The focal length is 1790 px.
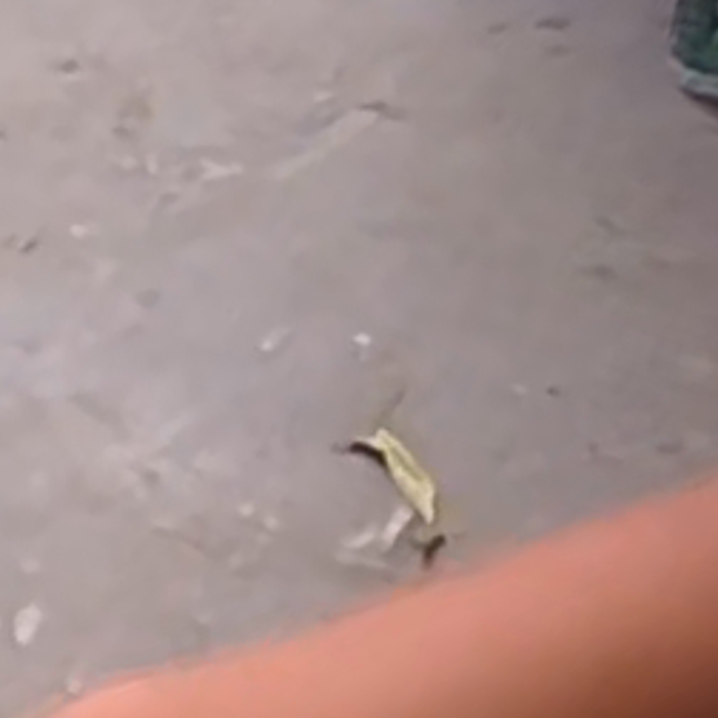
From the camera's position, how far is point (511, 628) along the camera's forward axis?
308mm

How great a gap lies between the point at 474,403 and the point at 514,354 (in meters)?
0.050

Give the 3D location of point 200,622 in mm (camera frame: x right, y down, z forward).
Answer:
(-89, 148, 1004)

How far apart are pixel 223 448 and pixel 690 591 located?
761 millimetres

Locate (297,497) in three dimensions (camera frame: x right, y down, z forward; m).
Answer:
(-0.036, 0.081, 1.045)

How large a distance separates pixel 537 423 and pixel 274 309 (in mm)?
184

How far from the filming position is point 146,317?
1133mm

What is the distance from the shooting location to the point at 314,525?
103.3cm

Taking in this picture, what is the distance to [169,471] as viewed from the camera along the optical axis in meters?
1.057

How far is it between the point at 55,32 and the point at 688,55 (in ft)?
1.525

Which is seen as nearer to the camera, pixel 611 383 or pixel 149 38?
pixel 611 383

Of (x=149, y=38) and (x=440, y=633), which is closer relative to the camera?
(x=440, y=633)

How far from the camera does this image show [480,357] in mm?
1122

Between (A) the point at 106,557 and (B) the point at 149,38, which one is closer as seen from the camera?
(A) the point at 106,557

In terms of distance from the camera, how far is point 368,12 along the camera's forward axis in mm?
1357

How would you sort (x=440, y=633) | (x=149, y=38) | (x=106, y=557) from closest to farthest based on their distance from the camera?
(x=440, y=633) → (x=106, y=557) → (x=149, y=38)

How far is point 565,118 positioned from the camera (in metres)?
1.270

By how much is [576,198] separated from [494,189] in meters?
0.057

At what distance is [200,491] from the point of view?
1.047 metres

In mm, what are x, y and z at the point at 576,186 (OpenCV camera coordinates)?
(150, -118, 1224)

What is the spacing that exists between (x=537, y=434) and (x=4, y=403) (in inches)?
12.69

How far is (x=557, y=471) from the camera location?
1.059 metres

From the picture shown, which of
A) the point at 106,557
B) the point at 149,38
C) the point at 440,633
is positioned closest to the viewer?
the point at 440,633
